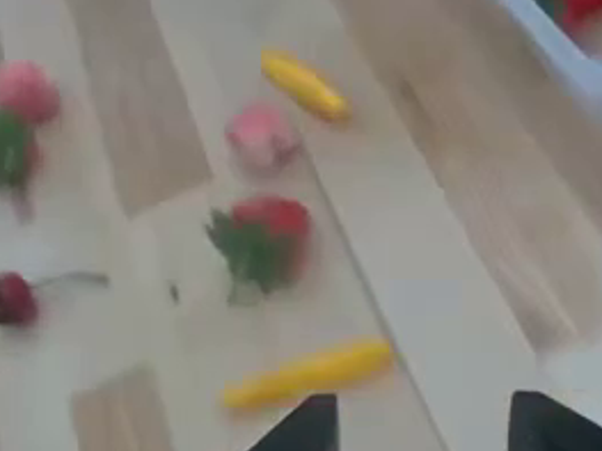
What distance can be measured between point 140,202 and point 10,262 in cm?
6.9

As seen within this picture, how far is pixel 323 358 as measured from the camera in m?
0.275

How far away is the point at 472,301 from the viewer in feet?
0.917

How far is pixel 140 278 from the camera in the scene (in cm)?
33.4

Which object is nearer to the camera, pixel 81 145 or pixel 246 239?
pixel 246 239

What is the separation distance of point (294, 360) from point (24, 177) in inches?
7.33

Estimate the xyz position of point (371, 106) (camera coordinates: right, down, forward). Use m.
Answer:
(0.033, -0.054, 0.346)

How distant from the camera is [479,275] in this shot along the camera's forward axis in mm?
284

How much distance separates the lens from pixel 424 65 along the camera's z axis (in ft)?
1.145

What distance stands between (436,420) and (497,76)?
0.159 m

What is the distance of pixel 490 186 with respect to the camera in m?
0.304

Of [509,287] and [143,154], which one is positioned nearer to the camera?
[509,287]

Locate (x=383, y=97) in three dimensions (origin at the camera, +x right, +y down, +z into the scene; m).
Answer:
(0.038, -0.058, 0.346)

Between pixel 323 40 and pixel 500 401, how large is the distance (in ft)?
0.670

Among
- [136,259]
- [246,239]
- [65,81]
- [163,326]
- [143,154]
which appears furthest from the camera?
[65,81]

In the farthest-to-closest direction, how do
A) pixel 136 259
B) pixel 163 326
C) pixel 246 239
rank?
pixel 136 259
pixel 163 326
pixel 246 239

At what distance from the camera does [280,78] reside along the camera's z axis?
1.195ft

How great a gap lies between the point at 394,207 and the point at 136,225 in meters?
0.121

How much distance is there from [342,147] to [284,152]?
2.6 centimetres

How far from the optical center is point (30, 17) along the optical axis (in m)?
0.461

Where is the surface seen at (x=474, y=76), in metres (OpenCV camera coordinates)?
(0.078, -0.066, 0.337)

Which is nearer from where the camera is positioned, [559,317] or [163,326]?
[559,317]

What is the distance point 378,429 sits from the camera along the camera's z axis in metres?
0.264
